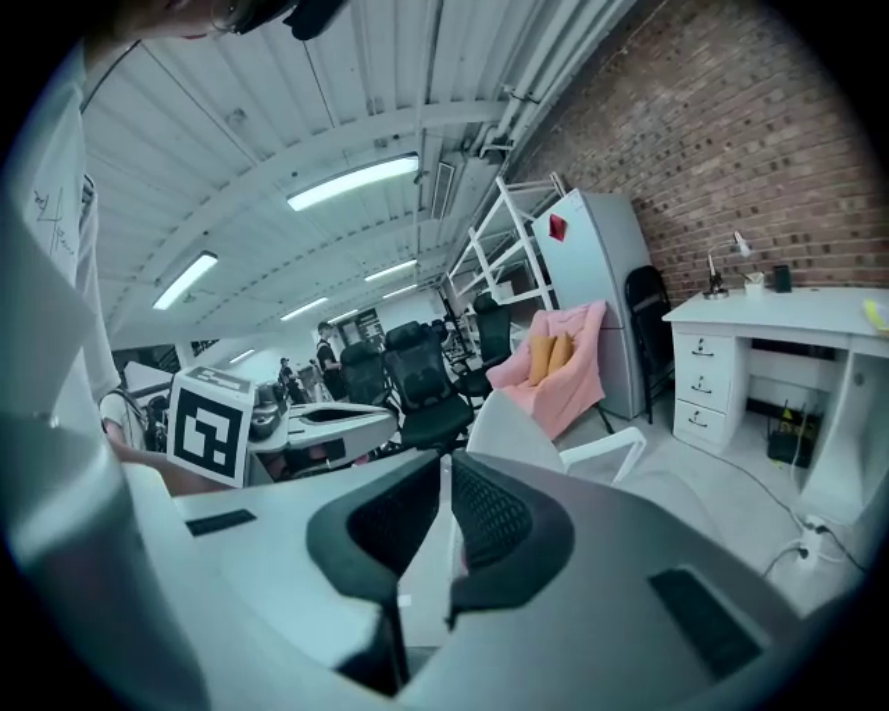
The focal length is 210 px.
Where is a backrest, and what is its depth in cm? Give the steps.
Location: (414, 361)
Edges: (390, 375), (440, 355)
Apparent size = √((440 − 390)² + (375 − 355)²) = 54 px
Real size ≈ 44.6 cm
Depth = focal length × real size ÷ apparent size = 210 × 44.6 ÷ 54 = 173.4 cm
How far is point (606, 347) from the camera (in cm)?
115.5
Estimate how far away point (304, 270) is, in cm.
324.6
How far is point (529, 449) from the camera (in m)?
0.420
